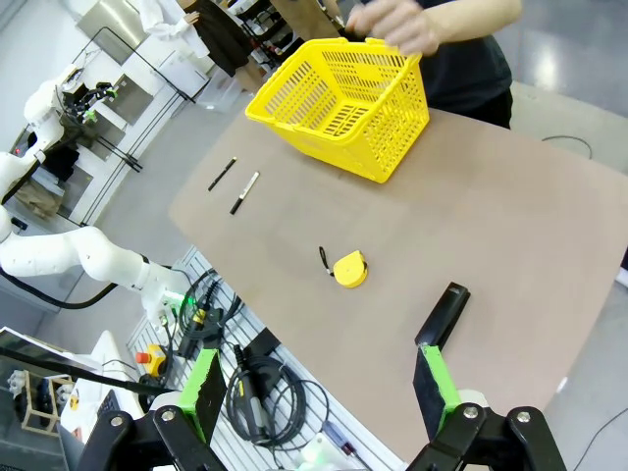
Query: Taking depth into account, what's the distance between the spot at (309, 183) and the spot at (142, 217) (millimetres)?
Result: I'd say 2902 millimetres.
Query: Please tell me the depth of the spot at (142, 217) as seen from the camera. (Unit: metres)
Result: Roughly 3.206 metres from the viewpoint.
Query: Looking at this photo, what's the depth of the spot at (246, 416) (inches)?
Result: It's about 30.0 inches away.
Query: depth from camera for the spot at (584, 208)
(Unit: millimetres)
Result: I'd say 468 millimetres.
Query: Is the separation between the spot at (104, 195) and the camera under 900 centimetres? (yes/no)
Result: Yes
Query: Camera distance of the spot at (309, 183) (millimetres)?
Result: 832 millimetres or so.
